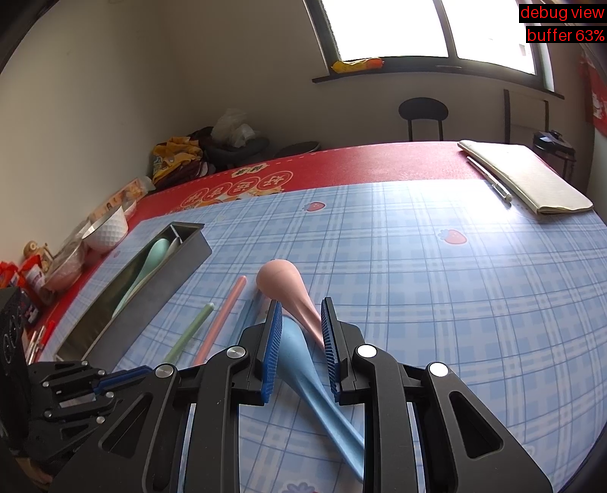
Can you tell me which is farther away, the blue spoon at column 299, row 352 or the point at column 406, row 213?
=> the point at column 406, row 213
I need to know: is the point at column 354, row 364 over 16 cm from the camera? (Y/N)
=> N
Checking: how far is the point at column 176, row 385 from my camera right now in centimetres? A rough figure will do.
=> 6 cm
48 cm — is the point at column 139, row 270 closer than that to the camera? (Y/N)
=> Y
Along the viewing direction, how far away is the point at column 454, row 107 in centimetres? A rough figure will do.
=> 81 cm
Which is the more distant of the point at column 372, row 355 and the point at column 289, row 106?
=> the point at column 289, row 106
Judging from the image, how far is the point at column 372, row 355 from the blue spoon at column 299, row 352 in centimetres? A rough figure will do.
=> 8 cm
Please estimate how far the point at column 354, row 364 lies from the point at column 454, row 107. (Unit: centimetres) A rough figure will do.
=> 129 cm
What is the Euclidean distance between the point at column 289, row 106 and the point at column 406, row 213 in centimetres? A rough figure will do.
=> 109 cm
